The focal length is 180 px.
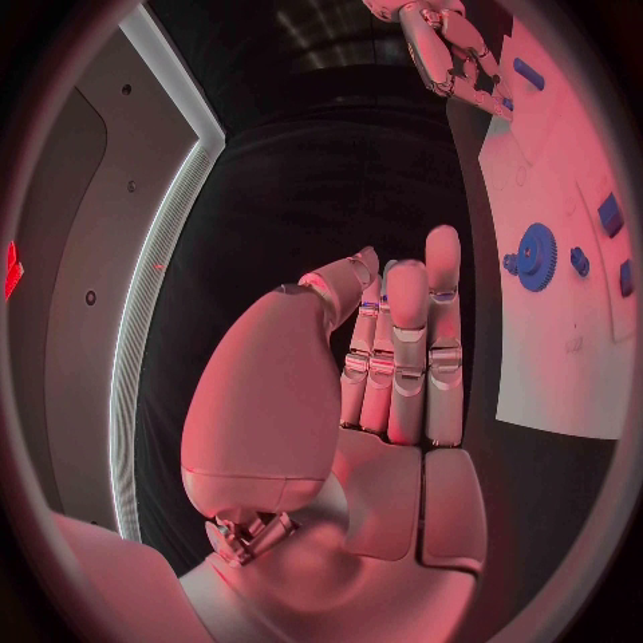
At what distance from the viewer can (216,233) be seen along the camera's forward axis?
2.938ft

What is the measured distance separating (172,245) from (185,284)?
0.396 metres

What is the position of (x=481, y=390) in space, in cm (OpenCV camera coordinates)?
(25.5, 8.9, 21.5)

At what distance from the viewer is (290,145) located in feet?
2.954

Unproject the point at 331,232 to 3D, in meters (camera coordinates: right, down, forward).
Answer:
(0.034, -0.276, 0.669)

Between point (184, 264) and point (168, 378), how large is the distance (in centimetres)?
57.6

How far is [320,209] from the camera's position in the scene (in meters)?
0.708

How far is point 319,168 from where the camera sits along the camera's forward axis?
0.772 m

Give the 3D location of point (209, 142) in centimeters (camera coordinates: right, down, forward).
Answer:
(-102.6, -130.0, 113.5)

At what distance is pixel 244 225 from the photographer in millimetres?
829

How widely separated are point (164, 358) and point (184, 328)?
241 millimetres

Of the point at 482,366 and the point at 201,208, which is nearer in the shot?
the point at 482,366

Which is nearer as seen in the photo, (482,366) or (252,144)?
(482,366)

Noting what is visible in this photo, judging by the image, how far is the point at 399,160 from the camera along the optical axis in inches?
25.94

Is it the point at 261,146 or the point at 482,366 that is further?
the point at 261,146

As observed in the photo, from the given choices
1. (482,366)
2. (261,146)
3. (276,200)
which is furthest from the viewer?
(261,146)

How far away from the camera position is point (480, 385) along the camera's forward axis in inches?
8.71

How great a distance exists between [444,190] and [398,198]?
0.689ft

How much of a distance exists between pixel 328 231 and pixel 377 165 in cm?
36.3

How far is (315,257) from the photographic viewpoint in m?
0.662

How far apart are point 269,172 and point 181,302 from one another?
79.6 cm

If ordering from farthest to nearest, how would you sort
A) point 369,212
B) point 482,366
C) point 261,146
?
point 261,146 → point 369,212 → point 482,366

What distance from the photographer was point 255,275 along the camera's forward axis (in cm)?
73.1
